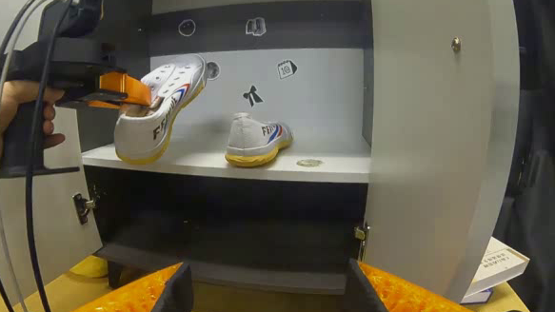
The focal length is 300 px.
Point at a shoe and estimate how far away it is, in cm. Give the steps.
Position in the image: (261, 140)
Endpoints: (229, 136), (279, 150)
Size in the image = √((279 − 229)² + (150 − 136)²) = 52 px
Actual size ≈ 7.0 cm
Depth = focal length × actual size ÷ size in the image = 300 × 7.0 ÷ 52 = 40.4 cm
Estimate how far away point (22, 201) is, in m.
0.331
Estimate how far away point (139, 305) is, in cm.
9.6
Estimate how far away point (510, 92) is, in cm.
9.6
